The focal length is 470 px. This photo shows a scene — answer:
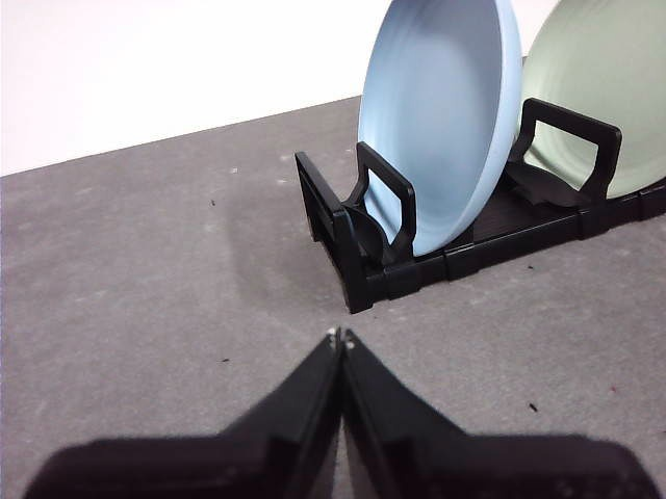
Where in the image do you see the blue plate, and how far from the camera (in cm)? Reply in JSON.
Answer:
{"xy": [442, 115], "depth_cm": 34.0}

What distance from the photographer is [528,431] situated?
22.8cm

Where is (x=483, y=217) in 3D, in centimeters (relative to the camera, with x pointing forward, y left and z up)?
(38.6, -11.6, 2.7)

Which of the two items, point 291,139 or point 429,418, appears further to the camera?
point 291,139

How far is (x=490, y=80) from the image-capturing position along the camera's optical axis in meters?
0.29

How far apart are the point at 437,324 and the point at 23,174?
2.064 feet

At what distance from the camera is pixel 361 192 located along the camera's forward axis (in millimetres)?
395

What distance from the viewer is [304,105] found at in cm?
74.0

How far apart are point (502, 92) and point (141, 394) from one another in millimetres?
266

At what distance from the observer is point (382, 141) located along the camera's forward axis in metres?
0.40

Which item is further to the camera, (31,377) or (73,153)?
(73,153)

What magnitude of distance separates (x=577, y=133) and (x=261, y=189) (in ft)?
0.99

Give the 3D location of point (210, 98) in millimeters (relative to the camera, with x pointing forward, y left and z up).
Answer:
(697, 192, 224)

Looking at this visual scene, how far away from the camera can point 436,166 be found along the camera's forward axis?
0.34m

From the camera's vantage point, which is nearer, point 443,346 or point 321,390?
point 321,390

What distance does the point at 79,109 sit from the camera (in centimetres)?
65.8

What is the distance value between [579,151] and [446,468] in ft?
1.33

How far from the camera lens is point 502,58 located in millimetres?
244
